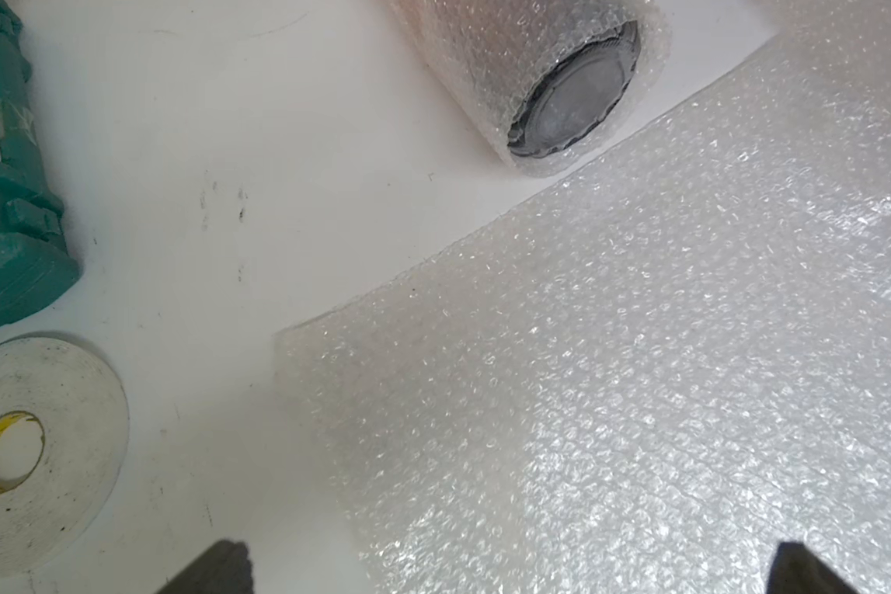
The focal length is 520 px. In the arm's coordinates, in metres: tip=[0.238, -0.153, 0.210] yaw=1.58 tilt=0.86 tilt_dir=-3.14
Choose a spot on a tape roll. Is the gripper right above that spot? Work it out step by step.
Tape roll: pixel (8, 456)
Where the gripper would land: (508, 524)
Gap right in the picture ≈ -0.286 m
Gap up in the picture ≈ 0.035 m
Picture right, in the arm's axes = (cos(yaw), sin(yaw)) = (cos(1.58), sin(1.58)) = (-0.009, 1.000)
Picture up, in the arm's axes = (-sin(yaw), cos(yaw)) = (-1.000, -0.009)
Move = gap right × picture right + gap up × picture up = -0.286 × (-0.009, 1.000) + 0.035 × (-1.000, -0.009) = (-0.032, -0.286) m
Goal = tip + move = (0.238, -0.153) + (-0.032, -0.286) = (0.206, -0.439) m
Length of the move = √((-0.032)² + (-0.286)²) = 0.288 m
Lined up (within 0.02 m)? 0.288 ≥ 0.02, so no
